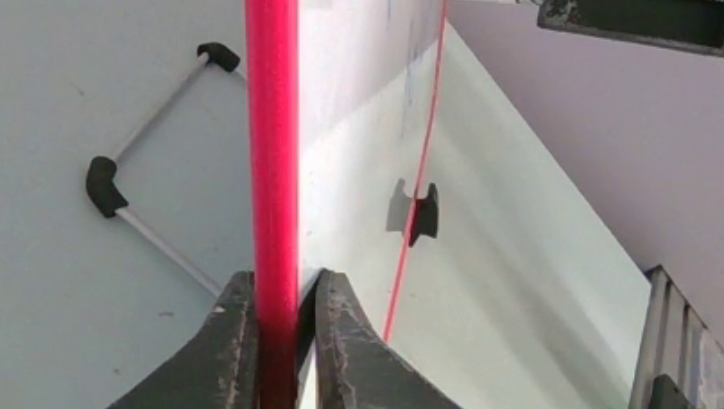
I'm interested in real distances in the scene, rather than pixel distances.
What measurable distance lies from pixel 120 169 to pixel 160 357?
0.09 meters

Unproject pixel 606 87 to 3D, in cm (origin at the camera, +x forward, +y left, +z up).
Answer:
(77.0, -23.6, 11.5)

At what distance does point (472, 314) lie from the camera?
1.552ft

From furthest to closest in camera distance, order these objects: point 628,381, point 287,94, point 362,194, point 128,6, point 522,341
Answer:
point 628,381 > point 522,341 > point 128,6 > point 362,194 > point 287,94

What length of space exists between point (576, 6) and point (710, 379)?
1.643ft

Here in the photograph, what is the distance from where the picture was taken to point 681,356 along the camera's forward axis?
70.6 cm

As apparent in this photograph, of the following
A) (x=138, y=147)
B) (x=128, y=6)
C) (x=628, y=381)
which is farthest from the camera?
(x=628, y=381)

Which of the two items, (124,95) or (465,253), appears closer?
(124,95)

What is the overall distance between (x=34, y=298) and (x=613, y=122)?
0.64 metres

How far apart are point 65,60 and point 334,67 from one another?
244 mm

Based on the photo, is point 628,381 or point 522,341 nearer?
point 522,341

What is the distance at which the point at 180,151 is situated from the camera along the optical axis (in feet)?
1.17

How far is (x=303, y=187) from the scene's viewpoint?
112 mm

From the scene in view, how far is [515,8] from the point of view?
2.562 feet

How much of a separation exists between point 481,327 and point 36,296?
0.941 feet

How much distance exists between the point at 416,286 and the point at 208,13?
7.89 inches

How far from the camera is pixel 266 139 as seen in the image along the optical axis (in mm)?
100

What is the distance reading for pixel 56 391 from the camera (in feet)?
0.79

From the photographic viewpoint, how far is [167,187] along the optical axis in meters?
0.34

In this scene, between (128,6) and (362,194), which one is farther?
(128,6)

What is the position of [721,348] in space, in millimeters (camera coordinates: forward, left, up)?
(809, -361, -146)

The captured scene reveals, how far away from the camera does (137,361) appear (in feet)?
0.89

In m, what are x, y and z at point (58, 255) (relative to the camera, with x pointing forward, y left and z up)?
(0.271, 0.110, -0.018)
